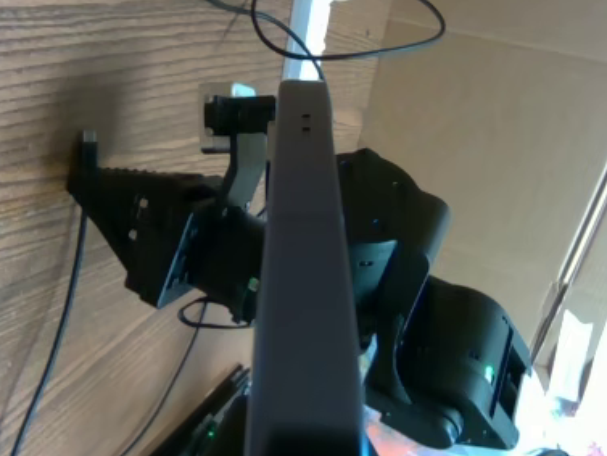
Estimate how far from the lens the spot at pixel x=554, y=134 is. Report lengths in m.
It's roughly 0.927 m from the lens.
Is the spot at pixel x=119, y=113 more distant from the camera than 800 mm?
No
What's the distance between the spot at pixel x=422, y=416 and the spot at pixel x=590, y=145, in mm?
805 mm or so.
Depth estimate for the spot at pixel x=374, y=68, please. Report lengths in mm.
The camera is 985 mm from the spot at pixel x=374, y=68.
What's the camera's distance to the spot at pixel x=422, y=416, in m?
Its depth is about 0.273 m.
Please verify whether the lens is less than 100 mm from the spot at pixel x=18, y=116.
No
